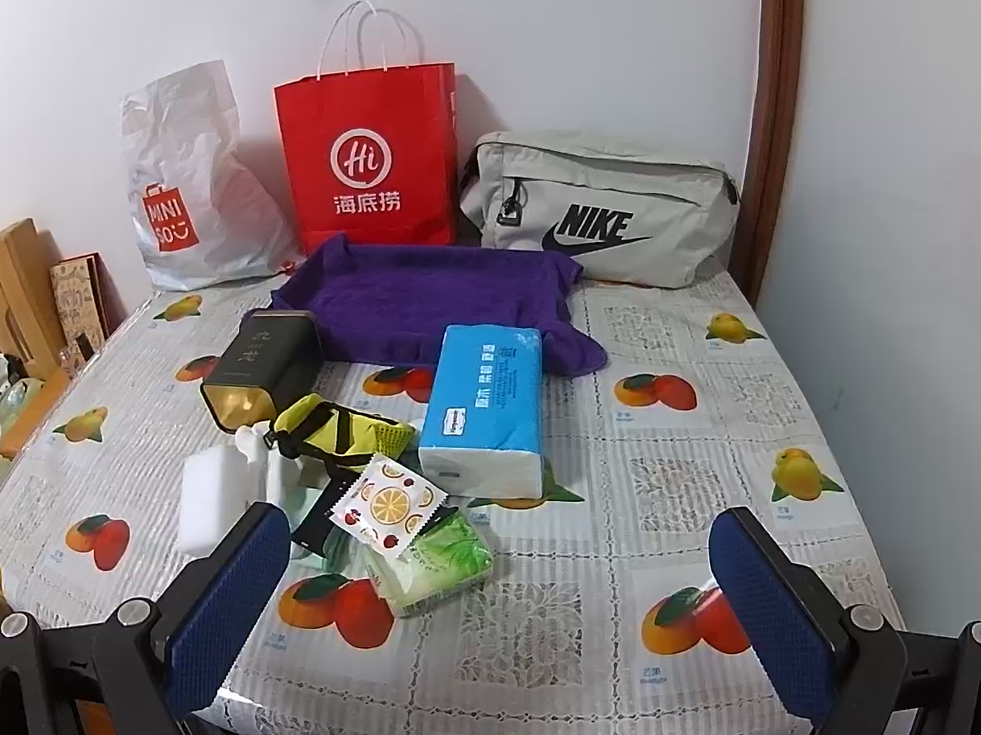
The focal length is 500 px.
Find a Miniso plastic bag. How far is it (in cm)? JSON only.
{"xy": [206, 223], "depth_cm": 56.2}
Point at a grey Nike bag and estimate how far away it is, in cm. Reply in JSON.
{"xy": [635, 212], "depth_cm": 59.6}
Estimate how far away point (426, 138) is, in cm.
59.1
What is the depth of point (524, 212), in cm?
62.0
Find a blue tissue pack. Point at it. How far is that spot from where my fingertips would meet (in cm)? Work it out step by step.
Where the fingertips would meet: pixel (504, 501), depth ≈ 12.9 cm
Blue tissue pack: pixel (479, 441), depth ≈ 34.6 cm
Ahead = object depth - fingertip depth = 34.6 - 12.9 = 21.7 cm
Right of the fingertips ≈ -1.6 cm
Down from the fingertips ≈ 1.7 cm
Total distance = √(ahead² + right² + down²) = √(21.7² + (-1.6)² + 1.7²) = 21.8 cm
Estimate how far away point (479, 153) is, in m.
0.620
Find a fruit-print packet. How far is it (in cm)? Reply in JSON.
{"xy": [389, 503], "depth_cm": 32.8}
